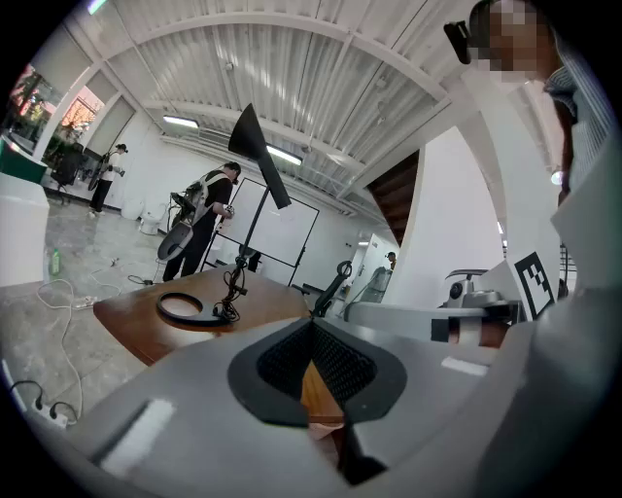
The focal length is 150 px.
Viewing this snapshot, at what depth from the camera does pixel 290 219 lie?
6.786ft

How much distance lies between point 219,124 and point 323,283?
15.663 feet

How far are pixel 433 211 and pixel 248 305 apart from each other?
148.1cm

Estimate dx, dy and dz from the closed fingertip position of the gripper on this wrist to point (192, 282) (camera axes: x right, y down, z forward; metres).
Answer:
(-0.494, 0.094, 0.387)

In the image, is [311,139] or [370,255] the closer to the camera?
[311,139]

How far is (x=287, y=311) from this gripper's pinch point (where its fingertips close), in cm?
64.4

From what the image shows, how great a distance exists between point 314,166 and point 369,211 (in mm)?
1747

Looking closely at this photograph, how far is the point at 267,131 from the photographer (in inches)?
87.56

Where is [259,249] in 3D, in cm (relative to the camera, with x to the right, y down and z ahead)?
(-73.1, 4.2, 201.3)

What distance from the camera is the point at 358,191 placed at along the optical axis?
2975 millimetres

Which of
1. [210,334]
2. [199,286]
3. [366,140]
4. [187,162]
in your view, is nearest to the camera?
[210,334]

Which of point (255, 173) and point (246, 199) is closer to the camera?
point (246, 199)

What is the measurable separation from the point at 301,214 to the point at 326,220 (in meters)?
1.993

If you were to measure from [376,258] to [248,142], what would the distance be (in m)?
3.890

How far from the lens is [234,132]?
0.987ft

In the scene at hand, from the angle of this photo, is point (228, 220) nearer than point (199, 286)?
No

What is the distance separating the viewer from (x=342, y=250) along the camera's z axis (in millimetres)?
4066

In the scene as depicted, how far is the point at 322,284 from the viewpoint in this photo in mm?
3972

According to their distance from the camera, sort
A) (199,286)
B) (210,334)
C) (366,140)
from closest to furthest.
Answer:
(210,334)
(199,286)
(366,140)

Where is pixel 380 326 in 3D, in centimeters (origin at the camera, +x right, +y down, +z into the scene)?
(4.6, 5.3, 8.5)

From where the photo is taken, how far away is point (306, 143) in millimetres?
2208

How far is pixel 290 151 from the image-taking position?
2852 mm

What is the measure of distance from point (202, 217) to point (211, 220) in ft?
0.341

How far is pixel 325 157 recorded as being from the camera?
2.630m

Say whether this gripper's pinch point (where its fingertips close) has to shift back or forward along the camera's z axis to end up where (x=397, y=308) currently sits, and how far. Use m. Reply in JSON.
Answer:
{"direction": "back", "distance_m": 0.025}

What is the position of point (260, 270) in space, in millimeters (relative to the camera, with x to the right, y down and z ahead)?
(-1277, 615, 3563)

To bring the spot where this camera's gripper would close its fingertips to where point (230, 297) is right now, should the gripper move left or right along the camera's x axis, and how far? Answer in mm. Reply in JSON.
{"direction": "left", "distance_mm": 257}
